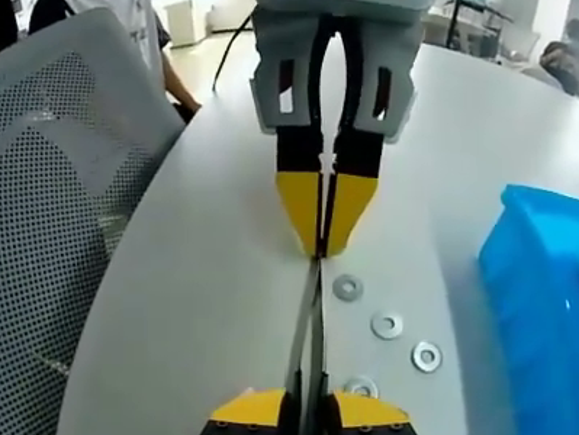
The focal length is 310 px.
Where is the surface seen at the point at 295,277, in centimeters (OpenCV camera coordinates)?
(0.3, 3.2, 15.9)

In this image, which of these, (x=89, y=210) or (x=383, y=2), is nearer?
(x=383, y=2)

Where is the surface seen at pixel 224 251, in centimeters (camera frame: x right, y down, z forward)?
(-3.8, 1.9, 17.3)

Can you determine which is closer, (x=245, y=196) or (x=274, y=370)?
(x=274, y=370)

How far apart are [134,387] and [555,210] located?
0.249 m

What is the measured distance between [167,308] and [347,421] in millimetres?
108

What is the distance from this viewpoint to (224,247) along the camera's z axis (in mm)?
175

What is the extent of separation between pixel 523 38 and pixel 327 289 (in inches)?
139.19

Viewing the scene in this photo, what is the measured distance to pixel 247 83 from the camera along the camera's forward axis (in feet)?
1.187

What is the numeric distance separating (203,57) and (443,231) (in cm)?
349.2

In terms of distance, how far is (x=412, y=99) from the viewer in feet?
0.435

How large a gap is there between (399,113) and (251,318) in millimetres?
122

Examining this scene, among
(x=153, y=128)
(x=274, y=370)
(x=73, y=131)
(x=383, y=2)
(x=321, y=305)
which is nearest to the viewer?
(x=383, y=2)

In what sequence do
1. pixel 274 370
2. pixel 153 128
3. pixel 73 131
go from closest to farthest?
1. pixel 274 370
2. pixel 73 131
3. pixel 153 128

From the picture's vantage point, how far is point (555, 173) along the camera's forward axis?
24.5 cm

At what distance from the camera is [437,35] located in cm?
173.8

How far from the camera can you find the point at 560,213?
5.25 inches

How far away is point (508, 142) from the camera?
28.0cm

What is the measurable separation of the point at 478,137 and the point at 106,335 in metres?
0.366

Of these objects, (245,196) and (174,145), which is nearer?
(245,196)

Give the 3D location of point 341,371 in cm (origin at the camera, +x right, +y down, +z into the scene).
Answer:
(2.3, 6.8, 12.2)

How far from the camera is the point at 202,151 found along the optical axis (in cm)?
24.9

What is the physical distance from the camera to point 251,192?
20.9cm
